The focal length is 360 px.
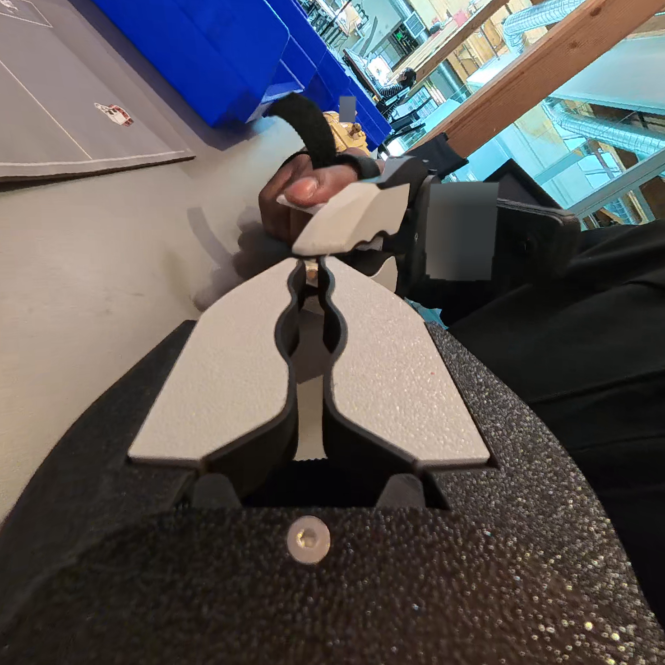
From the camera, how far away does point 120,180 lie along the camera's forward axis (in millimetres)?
187

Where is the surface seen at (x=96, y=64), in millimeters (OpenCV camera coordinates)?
(-156, -178, 214)

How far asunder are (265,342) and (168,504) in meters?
0.039

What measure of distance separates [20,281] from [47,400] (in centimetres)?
4.7

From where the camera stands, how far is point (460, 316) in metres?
0.441

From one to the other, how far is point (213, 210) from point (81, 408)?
6.39 inches

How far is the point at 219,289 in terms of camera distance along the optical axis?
0.209 m

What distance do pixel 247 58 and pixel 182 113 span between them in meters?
0.068

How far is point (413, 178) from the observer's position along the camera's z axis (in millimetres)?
204

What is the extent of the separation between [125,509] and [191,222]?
7.71 inches

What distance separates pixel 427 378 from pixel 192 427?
4.9cm

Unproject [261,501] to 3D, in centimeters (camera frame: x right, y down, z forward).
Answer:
(-3.1, 7.2, 16.6)

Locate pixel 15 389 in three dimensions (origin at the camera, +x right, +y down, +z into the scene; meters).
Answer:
(-0.101, 0.017, 0.113)

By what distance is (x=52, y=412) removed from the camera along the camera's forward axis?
0.388 ft

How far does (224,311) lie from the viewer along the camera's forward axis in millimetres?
96

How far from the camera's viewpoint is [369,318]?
0.096 metres

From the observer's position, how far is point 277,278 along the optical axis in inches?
4.32

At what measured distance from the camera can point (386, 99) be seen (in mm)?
4023
